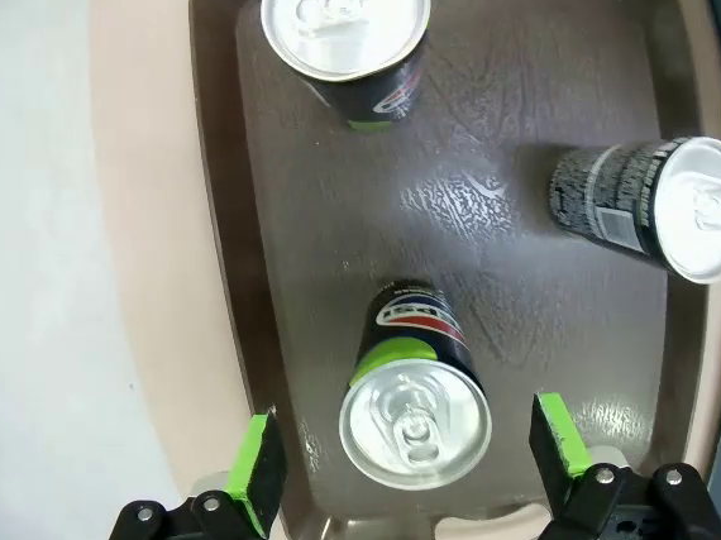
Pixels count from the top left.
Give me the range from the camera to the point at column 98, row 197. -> 26.2 cm
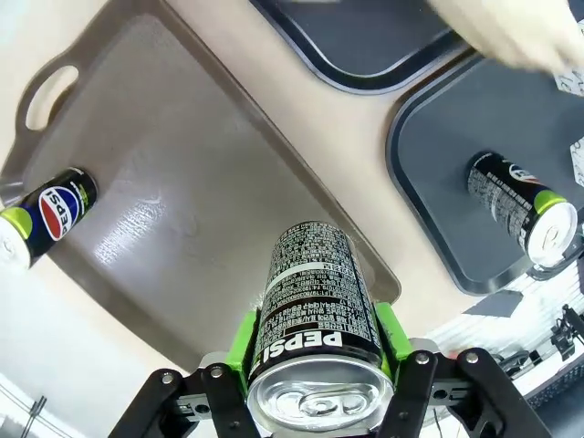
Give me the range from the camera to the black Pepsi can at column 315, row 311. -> 11.1 cm
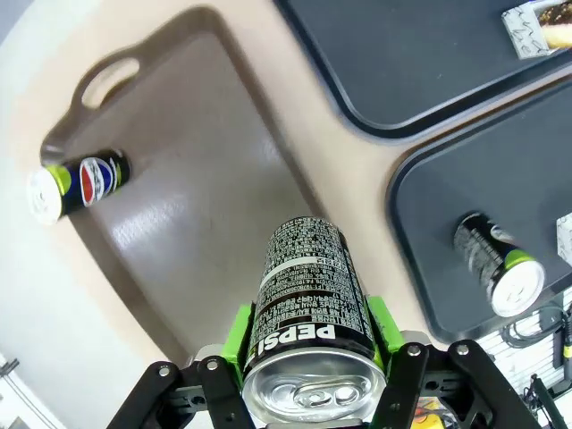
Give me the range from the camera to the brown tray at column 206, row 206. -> 33.8 cm
